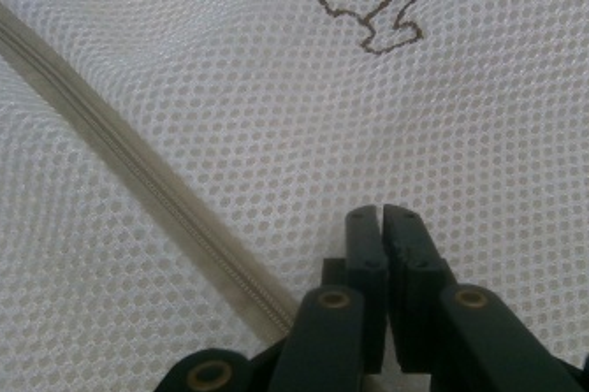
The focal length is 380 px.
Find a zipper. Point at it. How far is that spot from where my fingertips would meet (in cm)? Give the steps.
Where the fingertips would meet: at (374, 233), depth ~ 11.2 cm
Zipper: at (262, 303), depth ~ 9.6 cm
Ahead = object depth - fingertip depth = 9.6 - 11.2 = -1.6 cm
Right of the fingertips ~ -2.9 cm
Down from the fingertips ~ 1.7 cm
Total distance = sqrt(ahead**2 + right**2 + down**2) = sqrt((-1.6)**2 + (-2.9)**2 + 1.7**2) = 3.7 cm
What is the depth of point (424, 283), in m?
0.07
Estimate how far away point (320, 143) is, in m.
0.11
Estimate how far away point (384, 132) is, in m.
0.12
